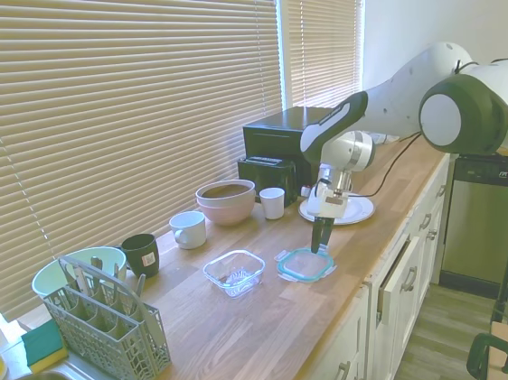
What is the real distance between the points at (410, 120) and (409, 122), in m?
0.004
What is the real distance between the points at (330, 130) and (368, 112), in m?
0.101
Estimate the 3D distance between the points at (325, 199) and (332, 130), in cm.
22.3
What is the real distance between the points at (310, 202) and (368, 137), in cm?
20.6
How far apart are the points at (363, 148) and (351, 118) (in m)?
0.163
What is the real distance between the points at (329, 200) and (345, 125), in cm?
27.0
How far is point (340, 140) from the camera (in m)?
0.815
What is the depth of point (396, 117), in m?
0.625
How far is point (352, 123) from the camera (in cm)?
68.6
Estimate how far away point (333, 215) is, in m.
0.968
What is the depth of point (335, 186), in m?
0.922
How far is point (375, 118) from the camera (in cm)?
65.3
